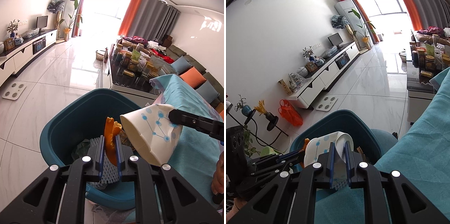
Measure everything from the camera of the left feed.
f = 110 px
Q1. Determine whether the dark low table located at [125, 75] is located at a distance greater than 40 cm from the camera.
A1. yes

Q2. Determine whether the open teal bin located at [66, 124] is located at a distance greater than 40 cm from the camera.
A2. no

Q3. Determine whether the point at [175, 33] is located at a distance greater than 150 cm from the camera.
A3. yes

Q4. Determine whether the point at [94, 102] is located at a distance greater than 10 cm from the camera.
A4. yes

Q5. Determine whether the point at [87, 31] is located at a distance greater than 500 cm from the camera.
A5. no

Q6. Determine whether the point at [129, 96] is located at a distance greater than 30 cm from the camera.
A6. yes

